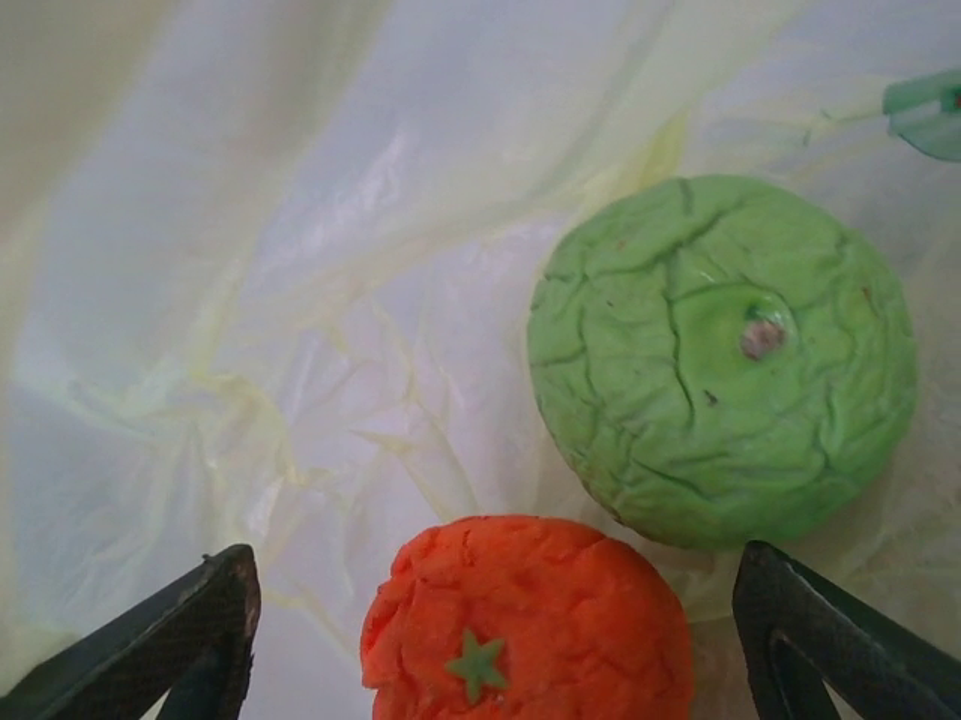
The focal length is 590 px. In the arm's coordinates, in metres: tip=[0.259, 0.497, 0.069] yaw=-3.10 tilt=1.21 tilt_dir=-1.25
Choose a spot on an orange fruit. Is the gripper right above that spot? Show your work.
Orange fruit: pixel (526, 623)
Spot straight below the gripper: (546, 597)
Offset right in the picture ≈ -0.004 m
Offset up in the picture ≈ -0.004 m
Picture right, in the arm's axes = (cos(yaw), sin(yaw)) = (cos(-3.10), sin(-3.10)) = (-0.999, -0.042)
Picture up, in the arm's axes = (-sin(yaw), cos(yaw)) = (0.042, -0.999)
Move = offset right · picture right + offset up · picture up = -0.004 · (-0.999, -0.042) + (-0.004) · (0.042, -0.999) = (0.004, 0.004) m
Goal = tip + move = (0.259, 0.497) + (0.004, 0.004) = (0.263, 0.501) m
Distance to move = √(0.004² + 0.004²) = 0.006 m
Lined up (within 0.02 m)? 0.006 < 0.02, so yes
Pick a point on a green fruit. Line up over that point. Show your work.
Green fruit: pixel (721, 360)
Spot straight below the gripper: (546, 597)
Offset right in the picture ≈ 0.042 m
Offset up in the picture ≈ 0.025 m
Picture right, in the arm's axes = (cos(yaw), sin(yaw)) = (cos(-3.10), sin(-3.10)) = (-0.999, -0.042)
Picture up, in the arm's axes = (-sin(yaw), cos(yaw)) = (0.042, -0.999)
Move = offset right · picture right + offset up · picture up = 0.042 · (-0.999, -0.042) + 0.025 · (0.042, -0.999) = (-0.041, -0.027) m
Goal = tip + move = (0.259, 0.497) + (-0.041, -0.027) = (0.218, 0.470) m
Distance to move = √((-0.041)² + (-0.027)²) = 0.049 m
Lined up already (within 0.02 m)? 0.049 ≥ 0.02, so no
